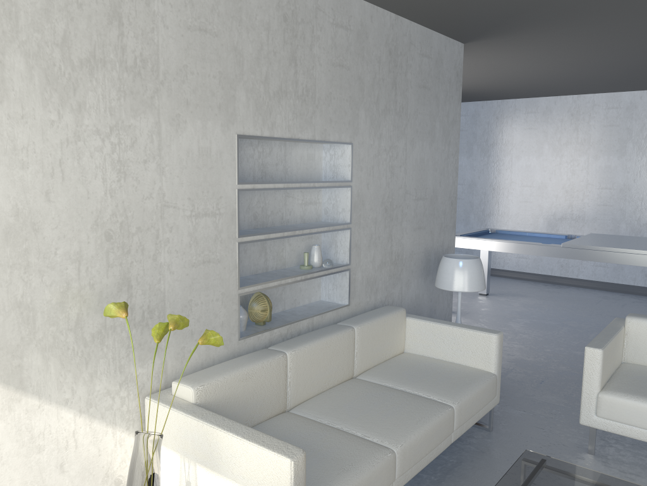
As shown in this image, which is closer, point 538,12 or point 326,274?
point 326,274

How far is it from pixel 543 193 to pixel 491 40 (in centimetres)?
384

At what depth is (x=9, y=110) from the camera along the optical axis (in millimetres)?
1811

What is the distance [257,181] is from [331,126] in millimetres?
529

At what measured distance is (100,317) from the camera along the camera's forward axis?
2.13m

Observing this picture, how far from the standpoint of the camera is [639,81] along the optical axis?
613 cm

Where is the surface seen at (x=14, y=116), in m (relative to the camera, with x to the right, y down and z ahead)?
(-1.01, -0.41, 1.82)

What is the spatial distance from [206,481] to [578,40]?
13.1 feet

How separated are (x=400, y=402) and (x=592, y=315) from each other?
13.4 ft

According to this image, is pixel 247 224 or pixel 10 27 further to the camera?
pixel 247 224

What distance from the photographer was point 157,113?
225 centimetres

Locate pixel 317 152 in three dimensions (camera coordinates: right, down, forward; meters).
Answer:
(-0.04, -0.55, 3.41)

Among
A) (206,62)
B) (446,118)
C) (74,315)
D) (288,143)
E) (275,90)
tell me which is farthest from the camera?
(446,118)

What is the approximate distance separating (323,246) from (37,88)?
6.50 feet

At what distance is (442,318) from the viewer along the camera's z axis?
14.9ft

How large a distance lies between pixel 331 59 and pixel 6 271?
1.99 m

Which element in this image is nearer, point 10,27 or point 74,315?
point 10,27

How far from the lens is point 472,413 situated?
9.68ft

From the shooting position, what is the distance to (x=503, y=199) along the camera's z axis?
794 cm

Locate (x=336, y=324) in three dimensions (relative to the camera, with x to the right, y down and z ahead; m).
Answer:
(0.07, 0.46, 3.18)

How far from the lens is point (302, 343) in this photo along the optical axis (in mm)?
2794

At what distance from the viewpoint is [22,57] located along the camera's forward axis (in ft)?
5.99

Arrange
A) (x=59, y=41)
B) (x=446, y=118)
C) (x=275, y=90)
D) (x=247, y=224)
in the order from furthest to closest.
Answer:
(x=446, y=118) > (x=247, y=224) > (x=275, y=90) > (x=59, y=41)
